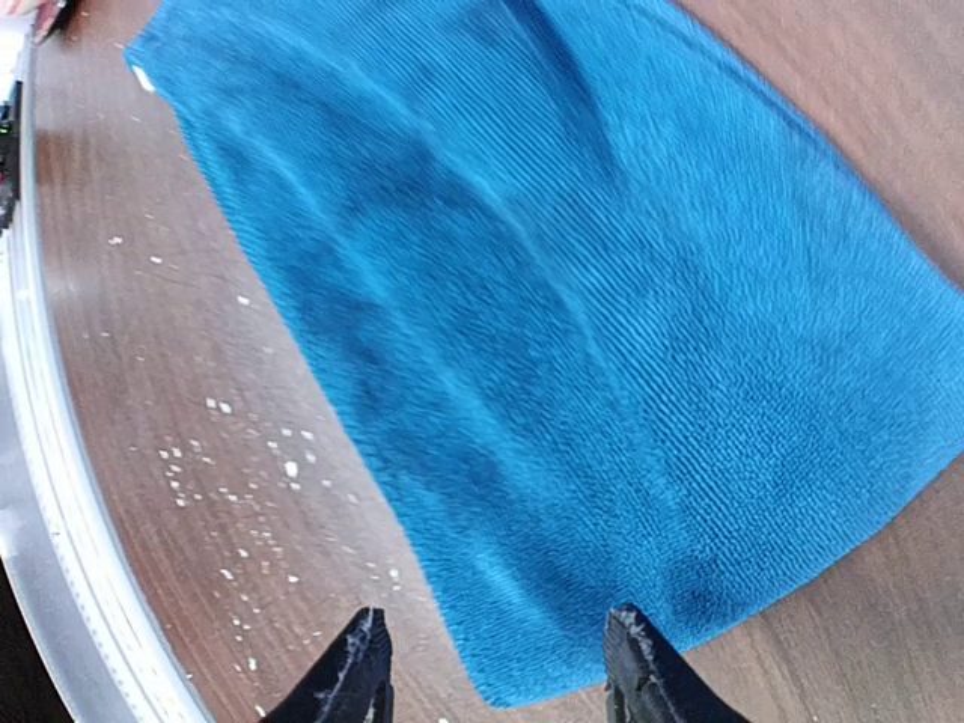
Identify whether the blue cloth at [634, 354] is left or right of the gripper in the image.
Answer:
Confirmed: right.
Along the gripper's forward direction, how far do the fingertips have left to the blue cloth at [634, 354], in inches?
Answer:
1.3 in more.
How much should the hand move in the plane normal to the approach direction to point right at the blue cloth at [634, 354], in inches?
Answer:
Shift 1.1 in right and 1.8 in up.
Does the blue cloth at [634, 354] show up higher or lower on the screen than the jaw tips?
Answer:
The blue cloth at [634, 354] is higher in the picture.
